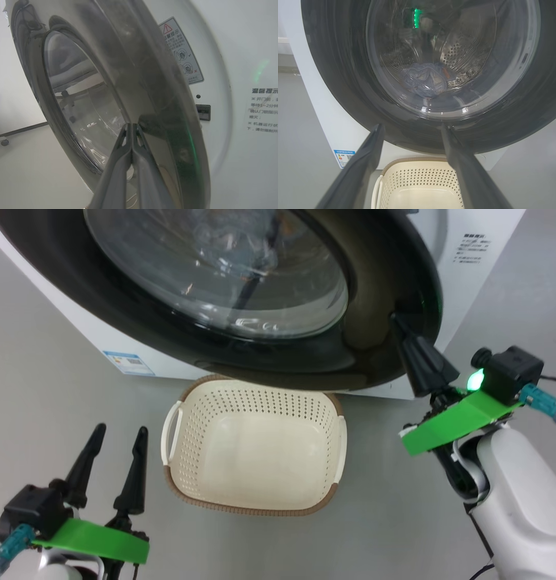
By how much does the camera's distance to the warning sticker seen at (x=181, y=52) exceed its distance to the notice seen at (x=267, y=91)? (in inches) Leave out the unit.
=> 1.7
How far does the notice seen at (x=267, y=91) sit from the warning sticker seen at (x=181, y=52)? (in inches) Leave out the unit.
=> 3.7
Is it the case that the spot at (x=238, y=112) is closer to the camera than the spot at (x=271, y=14)?
=> no
what is distance of the spot at (x=267, y=144) to the camera
(in inches) Leave out the unit.
=> 6.1
What's the distance to the spot at (x=267, y=124) from the camera position? (in inches) Leave out the unit.
=> 5.8
I'm trying to tell which is farther from the camera, the spot at (x=237, y=106) or the spot at (x=261, y=40).
=> spot at (x=237, y=106)
Estimate the distance between the camera and the spot at (x=176, y=8). (in inches) Leave out the unit.
=> 6.4
Estimate how far the spot at (x=237, y=106) lies from the spot at (x=271, y=14) in the physical scene. (in inches) Leave out the unit.
=> 3.2
